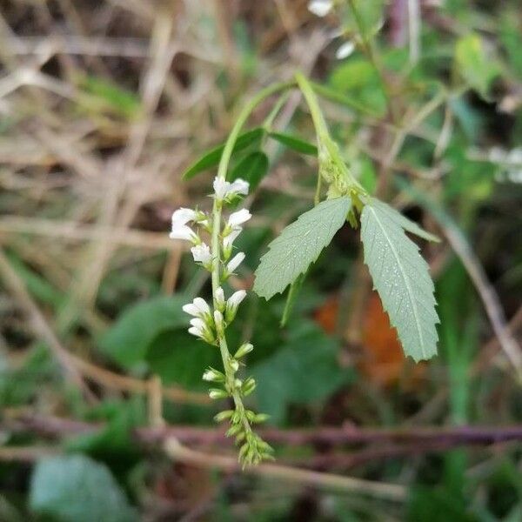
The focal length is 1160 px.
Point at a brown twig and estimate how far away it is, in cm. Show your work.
Pixel: (285, 472)
Endpoints: (163, 448), (405, 495)
Apparent span = √((405 - 163)² + (495 - 448)²) = 247 px
Actual span ≈ 5.8 cm
Distance from the camera = focal length · actual span / apparent span = 1160 · 5.8 / 247 = 27.2 cm
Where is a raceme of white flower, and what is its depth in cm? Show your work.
Pixel: (222, 310)
Endpoints: (214, 179), (243, 464)
Apparent span = √((243 - 214)² + (464 - 179)²) = 286 px
Actual span ≈ 4.4 cm
Distance from the camera = focal length · actual span / apparent span = 1160 · 4.4 / 286 = 17.8 cm
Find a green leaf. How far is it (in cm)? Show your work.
Pixel: (401, 281)
Endpoints: (370, 201), (429, 358)
Apparent span = √((429 - 370)² + (358 - 201)²) = 168 px
Actual span ≈ 2.5 cm
Distance from the camera = focal length · actual span / apparent span = 1160 · 2.5 / 168 = 17.3 cm
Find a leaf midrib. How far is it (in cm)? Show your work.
Pixel: (404, 278)
Endpoints: (368, 205), (425, 355)
Apparent span = √((425 - 368)² + (355 - 205)²) = 160 px
Actual span ≈ 2.3 cm
Distance from the camera = focal length · actual span / apparent span = 1160 · 2.3 / 160 = 16.7 cm
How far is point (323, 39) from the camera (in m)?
0.337
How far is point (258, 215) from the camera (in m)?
0.309
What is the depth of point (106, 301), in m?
0.325
